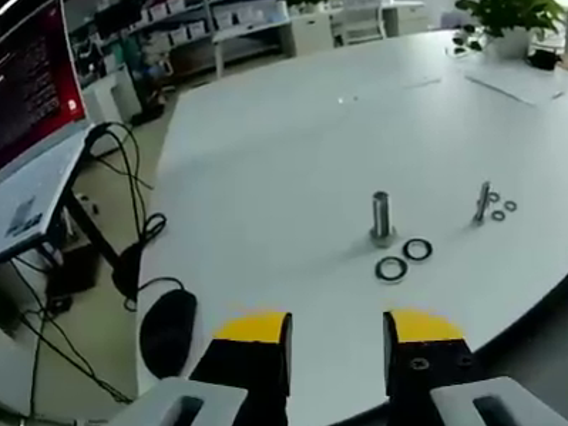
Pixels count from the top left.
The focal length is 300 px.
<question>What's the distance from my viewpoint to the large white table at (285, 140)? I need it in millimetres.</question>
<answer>Roughly 587 millimetres</answer>
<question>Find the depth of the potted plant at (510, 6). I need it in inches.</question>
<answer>Roughly 23.5 inches</answer>
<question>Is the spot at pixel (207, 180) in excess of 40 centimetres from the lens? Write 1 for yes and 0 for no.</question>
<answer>1</answer>
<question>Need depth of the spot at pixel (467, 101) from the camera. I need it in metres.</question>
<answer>Roughly 0.546 metres</answer>
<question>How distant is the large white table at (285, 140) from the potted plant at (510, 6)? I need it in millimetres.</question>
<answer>Roughly 895 millimetres</answer>
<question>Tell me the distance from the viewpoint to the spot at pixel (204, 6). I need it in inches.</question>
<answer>Roughly 166.2 inches</answer>
